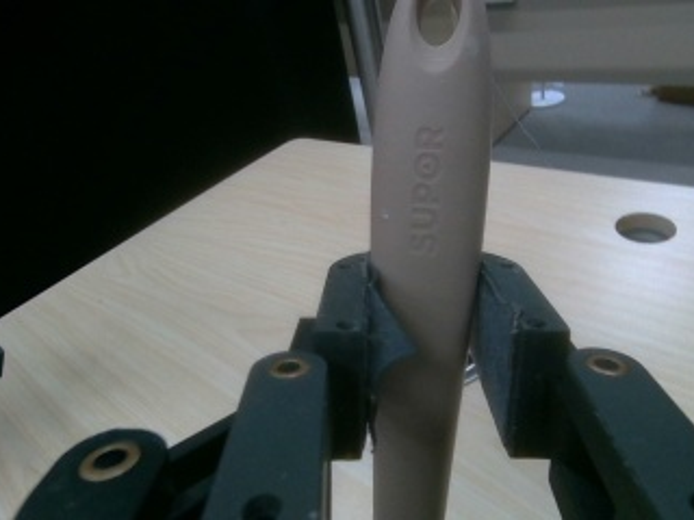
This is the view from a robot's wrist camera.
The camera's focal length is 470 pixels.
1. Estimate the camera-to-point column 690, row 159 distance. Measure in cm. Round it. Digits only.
165
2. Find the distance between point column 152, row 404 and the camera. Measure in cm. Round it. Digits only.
38
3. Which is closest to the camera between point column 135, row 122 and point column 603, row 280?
point column 603, row 280
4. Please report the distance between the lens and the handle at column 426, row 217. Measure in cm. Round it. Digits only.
9
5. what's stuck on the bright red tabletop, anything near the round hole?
the tabletop isn't red, it's a pale wood colour, and nothing seems to be stuck near the hole.
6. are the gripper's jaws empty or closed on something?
they're closed on something, gripping it from both sides.
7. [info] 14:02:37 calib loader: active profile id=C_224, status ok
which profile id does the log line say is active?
the active profile id is C_224.
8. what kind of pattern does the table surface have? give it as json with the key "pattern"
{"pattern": "wood grain"}
